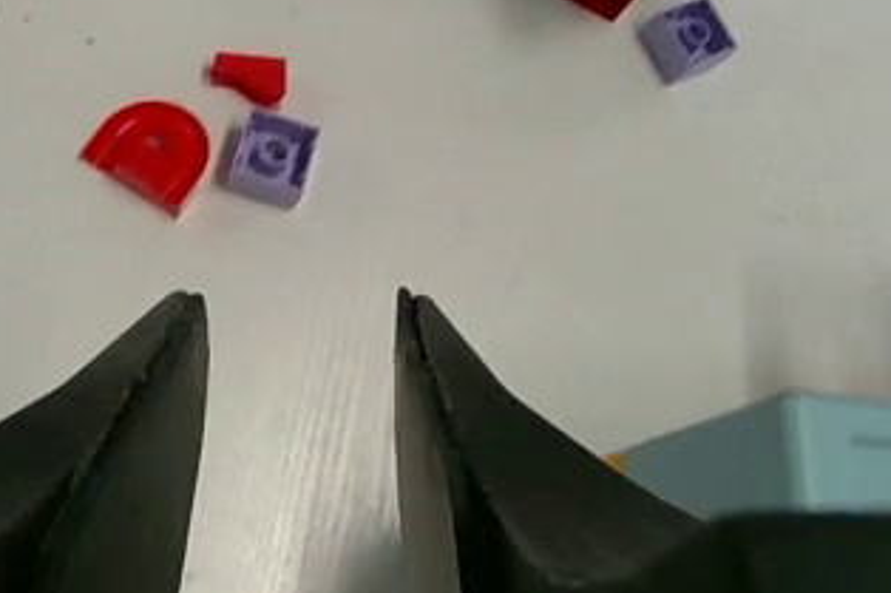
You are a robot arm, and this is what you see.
Relative to the camera, the red curved lego @ x=154, y=146 sits at a depth of 46.4 centimetres.
The real-world distance between the red curved lego @ x=154, y=146 and the purple lego @ x=273, y=151 is approximately 5.1 centimetres.
The real width of the purple lego @ x=273, y=151 is roughly 3.1 centimetres.
The red curved lego @ x=154, y=146 is roughly 4.6 centimetres across.
